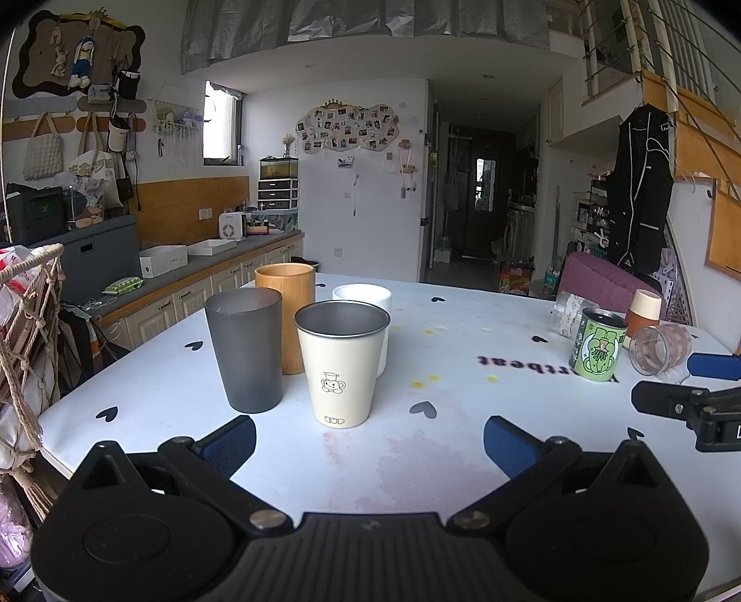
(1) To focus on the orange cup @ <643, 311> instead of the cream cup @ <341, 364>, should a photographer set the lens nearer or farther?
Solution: Farther
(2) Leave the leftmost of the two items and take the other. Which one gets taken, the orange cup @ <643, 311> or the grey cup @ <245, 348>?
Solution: The orange cup
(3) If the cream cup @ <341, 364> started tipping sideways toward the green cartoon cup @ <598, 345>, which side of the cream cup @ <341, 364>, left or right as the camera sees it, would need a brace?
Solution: Right
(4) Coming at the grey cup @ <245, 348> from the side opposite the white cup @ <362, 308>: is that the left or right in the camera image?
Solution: Left
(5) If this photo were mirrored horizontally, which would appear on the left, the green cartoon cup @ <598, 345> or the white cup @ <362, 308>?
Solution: The green cartoon cup
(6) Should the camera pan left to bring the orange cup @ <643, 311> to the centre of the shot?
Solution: No
